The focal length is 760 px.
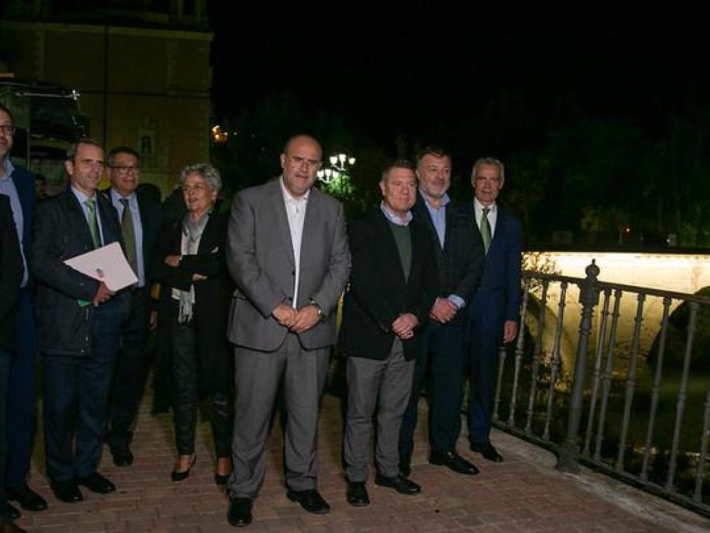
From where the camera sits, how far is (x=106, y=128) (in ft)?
124

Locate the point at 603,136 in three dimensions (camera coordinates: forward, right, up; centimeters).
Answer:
(4207, 1347, 709)

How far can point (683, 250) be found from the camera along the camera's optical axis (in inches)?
1244

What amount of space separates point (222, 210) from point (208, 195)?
6.74 feet

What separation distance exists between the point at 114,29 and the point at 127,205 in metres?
36.2

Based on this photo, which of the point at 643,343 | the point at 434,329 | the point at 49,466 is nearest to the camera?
the point at 49,466

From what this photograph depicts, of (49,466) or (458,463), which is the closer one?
(49,466)

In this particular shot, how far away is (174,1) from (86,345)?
1518 inches

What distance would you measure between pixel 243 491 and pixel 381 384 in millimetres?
1036

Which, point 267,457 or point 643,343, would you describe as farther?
point 643,343

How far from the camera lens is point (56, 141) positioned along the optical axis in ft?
42.9

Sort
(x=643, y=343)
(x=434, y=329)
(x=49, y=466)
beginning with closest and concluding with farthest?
(x=49, y=466)
(x=434, y=329)
(x=643, y=343)

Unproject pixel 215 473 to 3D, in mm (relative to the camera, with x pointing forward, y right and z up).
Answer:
(4641, -857, -1267)

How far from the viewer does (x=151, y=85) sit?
38075mm

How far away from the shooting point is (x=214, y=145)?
55451 mm

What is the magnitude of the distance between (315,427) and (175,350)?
1.04 m

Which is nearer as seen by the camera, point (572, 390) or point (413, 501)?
point (413, 501)

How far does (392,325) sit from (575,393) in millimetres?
1623

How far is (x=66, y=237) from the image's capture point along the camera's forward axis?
161 inches

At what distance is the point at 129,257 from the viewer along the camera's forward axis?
4739mm

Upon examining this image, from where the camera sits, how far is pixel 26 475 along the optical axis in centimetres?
409

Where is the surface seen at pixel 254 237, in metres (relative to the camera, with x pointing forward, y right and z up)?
(3.98, -0.53, 0.15)

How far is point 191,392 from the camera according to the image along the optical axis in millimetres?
4615
